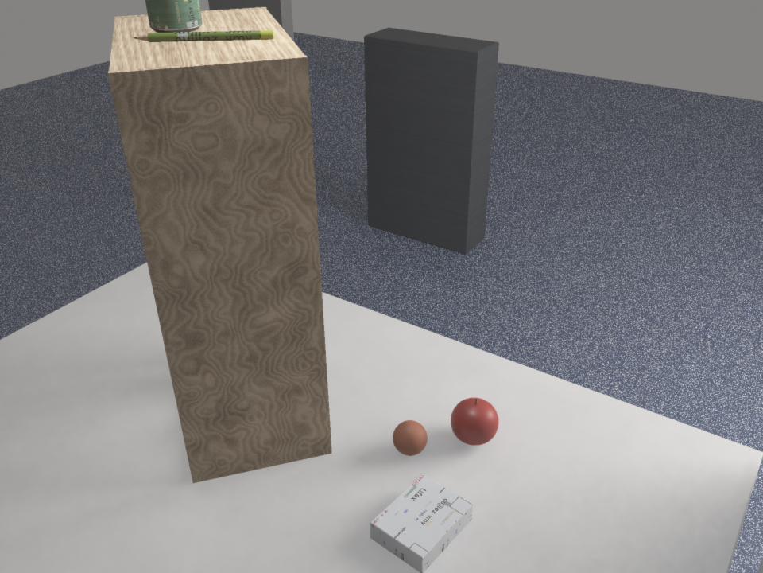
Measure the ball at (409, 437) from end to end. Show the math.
Physical span ≈ 4.1 cm
Opposite edges: (397, 450), (421, 425)
Span in pixels = √((421 − 397)² + (450 − 425)²) = 35 px
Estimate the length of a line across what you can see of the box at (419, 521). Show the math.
Physical span ≈ 9.4 cm
Opposite edges: (392, 552), (449, 490)
Span in pixels = √((449 − 392)² + (552 − 490)²) = 84 px
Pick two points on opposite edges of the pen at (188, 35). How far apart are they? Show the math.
Physical span ≈ 13.4 cm
Opposite edges: (133, 37), (273, 34)
Span in pixels = √((273 − 133)² + (37 − 34)²) = 140 px
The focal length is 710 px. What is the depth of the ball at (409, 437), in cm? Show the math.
Distance from the camera = focal length × physical span ÷ span in pixels = 710 × 4.1 ÷ 35 = 83.2 cm
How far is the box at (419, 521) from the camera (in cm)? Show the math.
Distance from the camera = focal length × physical span ÷ span in pixels = 710 × 9.4 ÷ 84 = 79.5 cm
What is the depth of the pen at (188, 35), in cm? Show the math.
Distance from the camera = focal length × physical span ÷ span in pixels = 710 × 13.4 ÷ 140 = 68.0 cm
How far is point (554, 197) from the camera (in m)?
3.344
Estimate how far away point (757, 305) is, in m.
2.546
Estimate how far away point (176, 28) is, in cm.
71.6
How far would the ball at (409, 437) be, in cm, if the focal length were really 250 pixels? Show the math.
Distance from the camera = focal length × physical span ÷ span in pixels = 250 × 4.1 ÷ 35 = 29.3 cm
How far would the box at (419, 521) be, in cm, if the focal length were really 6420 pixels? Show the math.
Distance from the camera = focal length × physical span ÷ span in pixels = 6420 × 9.4 ÷ 84 = 718.4 cm
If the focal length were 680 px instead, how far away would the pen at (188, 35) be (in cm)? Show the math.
Distance from the camera = focal length × physical span ÷ span in pixels = 680 × 13.4 ÷ 140 = 65.1 cm
